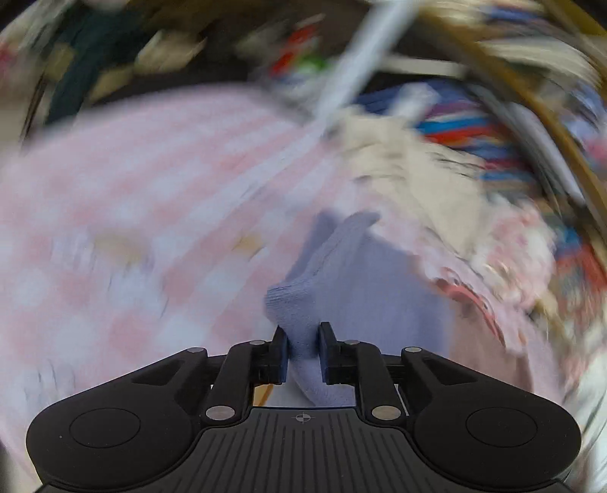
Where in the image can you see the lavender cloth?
(379, 288)

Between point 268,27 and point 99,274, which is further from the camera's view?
point 268,27

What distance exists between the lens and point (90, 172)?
0.202 m

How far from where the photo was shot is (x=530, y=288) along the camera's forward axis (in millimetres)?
422

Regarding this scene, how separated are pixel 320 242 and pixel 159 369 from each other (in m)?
0.229

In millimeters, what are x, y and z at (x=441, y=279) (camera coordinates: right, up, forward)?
(197, -26, 372)

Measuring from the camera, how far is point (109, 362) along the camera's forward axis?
0.133 meters

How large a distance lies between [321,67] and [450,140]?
29.8 centimetres

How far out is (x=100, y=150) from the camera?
22.3 cm

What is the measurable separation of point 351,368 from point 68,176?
280 mm

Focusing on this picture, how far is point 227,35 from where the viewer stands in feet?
1.191

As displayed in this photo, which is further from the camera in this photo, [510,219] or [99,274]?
[510,219]

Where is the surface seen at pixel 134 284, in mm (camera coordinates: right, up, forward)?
(-118, -16, 172)

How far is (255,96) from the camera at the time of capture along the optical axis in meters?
0.482

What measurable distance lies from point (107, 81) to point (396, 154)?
480 mm

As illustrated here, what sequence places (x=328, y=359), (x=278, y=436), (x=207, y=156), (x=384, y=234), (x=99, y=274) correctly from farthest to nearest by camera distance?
(x=384, y=234) > (x=207, y=156) > (x=99, y=274) > (x=328, y=359) > (x=278, y=436)

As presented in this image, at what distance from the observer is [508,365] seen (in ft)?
0.963

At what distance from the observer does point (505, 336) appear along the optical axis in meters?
0.382
